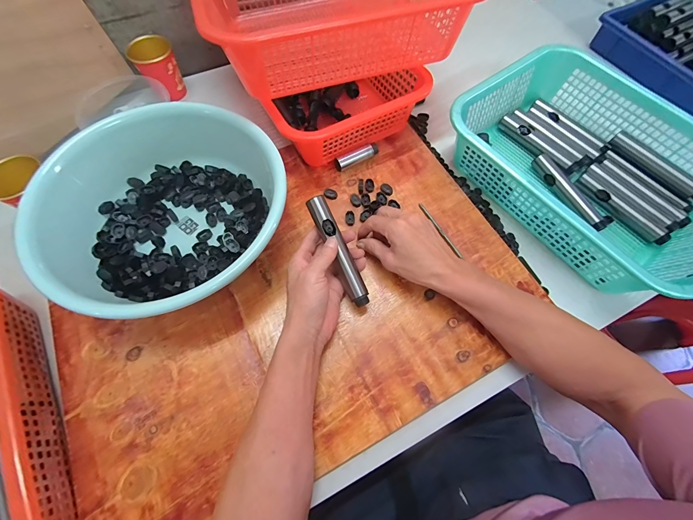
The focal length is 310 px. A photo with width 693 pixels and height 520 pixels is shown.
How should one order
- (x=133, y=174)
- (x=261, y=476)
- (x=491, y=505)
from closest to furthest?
(x=261, y=476)
(x=491, y=505)
(x=133, y=174)

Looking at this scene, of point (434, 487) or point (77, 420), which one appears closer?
point (77, 420)

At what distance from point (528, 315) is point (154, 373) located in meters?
0.456

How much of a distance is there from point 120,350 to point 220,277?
17.9 centimetres

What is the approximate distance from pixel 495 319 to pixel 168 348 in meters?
0.409

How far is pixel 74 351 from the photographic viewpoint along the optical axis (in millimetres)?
381

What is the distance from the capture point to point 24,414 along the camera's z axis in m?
0.310

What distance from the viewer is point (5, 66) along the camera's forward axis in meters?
0.431

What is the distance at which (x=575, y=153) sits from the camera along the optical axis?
1.718ft

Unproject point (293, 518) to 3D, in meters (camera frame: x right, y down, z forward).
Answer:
(-0.049, 0.239, 0.282)

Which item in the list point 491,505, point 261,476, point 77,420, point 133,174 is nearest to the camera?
point 261,476

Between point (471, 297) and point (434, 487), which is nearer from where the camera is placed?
point (471, 297)

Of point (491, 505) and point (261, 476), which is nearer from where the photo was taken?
point (261, 476)

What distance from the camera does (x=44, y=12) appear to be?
0.433 meters

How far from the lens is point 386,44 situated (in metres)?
0.413

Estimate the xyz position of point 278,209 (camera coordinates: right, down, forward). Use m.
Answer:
(-0.083, -0.060, 0.369)

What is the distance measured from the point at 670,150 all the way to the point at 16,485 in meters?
0.902

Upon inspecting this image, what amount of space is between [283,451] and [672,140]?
2.315ft

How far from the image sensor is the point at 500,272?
0.442 meters

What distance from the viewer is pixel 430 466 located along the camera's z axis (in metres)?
0.457

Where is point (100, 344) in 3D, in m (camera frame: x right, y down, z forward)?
(-0.310, 0.106, 0.385)

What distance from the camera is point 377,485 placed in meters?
0.453

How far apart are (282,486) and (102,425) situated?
0.231m
